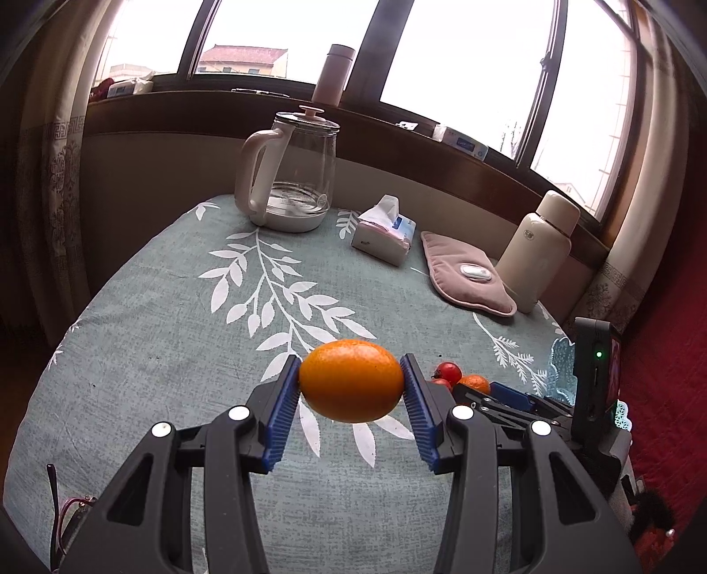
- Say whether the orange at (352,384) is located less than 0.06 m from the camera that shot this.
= no
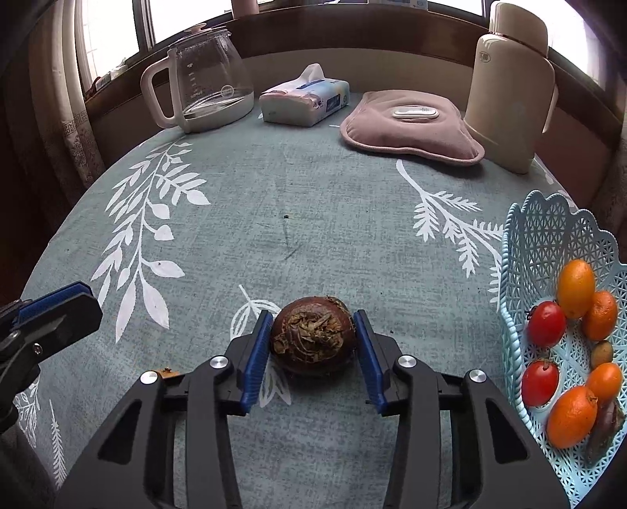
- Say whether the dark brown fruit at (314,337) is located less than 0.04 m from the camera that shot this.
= no
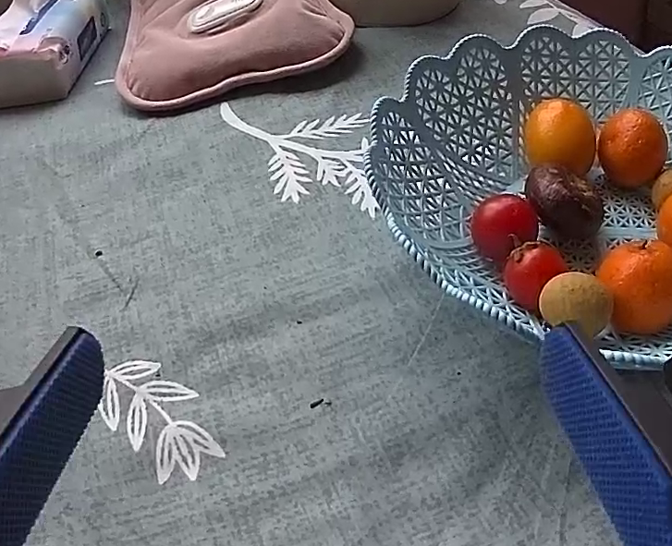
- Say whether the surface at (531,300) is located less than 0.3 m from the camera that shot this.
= yes
